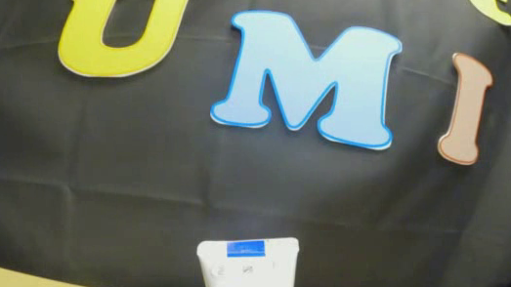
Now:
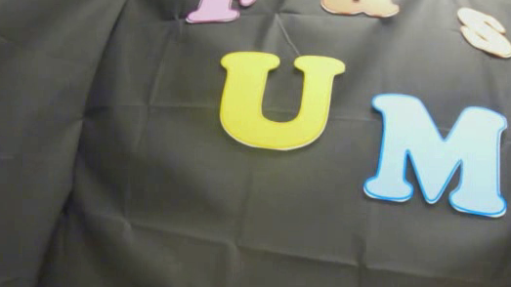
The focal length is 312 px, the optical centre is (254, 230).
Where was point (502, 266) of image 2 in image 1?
[389, 210]
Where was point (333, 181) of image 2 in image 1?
[177, 108]
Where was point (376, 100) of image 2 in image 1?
[237, 17]
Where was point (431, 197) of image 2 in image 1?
[293, 123]
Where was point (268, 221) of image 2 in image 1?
[99, 158]
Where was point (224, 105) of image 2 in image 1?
[63, 37]
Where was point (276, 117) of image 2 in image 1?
[117, 43]
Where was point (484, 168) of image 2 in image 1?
[365, 92]
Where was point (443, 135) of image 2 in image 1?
[315, 54]
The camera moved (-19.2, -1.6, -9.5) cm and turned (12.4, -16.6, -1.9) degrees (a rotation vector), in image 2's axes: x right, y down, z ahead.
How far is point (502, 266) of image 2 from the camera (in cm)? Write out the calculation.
Same point in image 1: (389, 210)
Lens distortion: too large to triangulate
Estimated depth ≈ 71.8 cm
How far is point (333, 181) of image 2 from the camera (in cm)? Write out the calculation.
Same point in image 1: (177, 108)
Lens distortion: too large to triangulate
Estimated depth ≈ 81.5 cm
